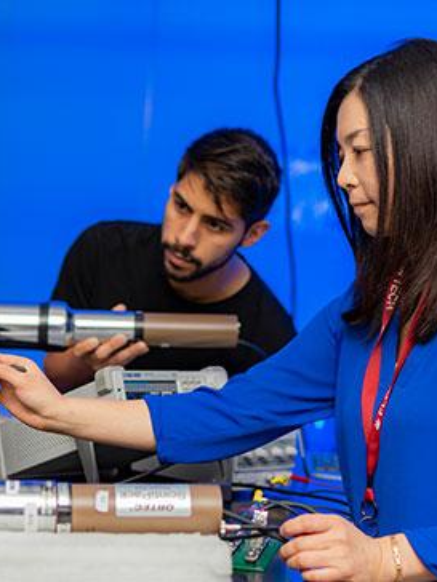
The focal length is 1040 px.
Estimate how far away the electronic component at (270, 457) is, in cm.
234.6
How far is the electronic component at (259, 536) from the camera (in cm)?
156.2
